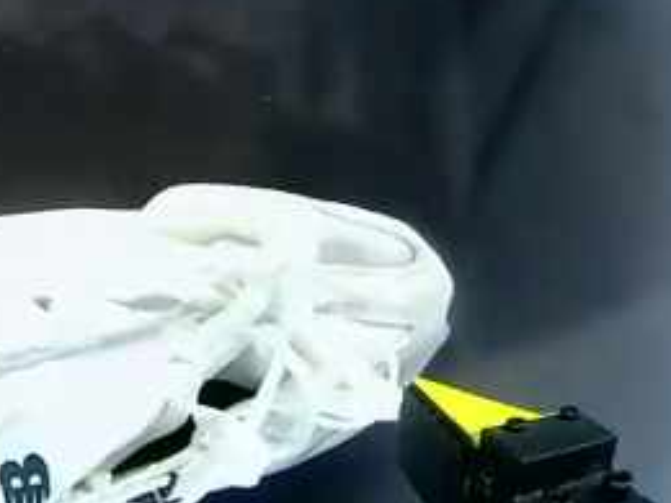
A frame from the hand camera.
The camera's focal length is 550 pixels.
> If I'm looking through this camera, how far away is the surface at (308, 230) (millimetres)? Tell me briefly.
168 mm.
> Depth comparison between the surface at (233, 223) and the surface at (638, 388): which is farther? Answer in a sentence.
The surface at (638, 388) is more distant.
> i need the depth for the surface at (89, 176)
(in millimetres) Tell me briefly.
187 mm or so.
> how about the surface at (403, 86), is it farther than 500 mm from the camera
nope
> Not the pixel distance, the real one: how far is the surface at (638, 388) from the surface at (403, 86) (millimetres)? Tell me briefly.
About 336 mm.
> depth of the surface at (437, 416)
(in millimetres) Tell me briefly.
Approximately 104 mm.
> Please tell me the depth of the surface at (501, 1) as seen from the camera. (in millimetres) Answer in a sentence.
The surface at (501, 1) sits about 290 mm away.
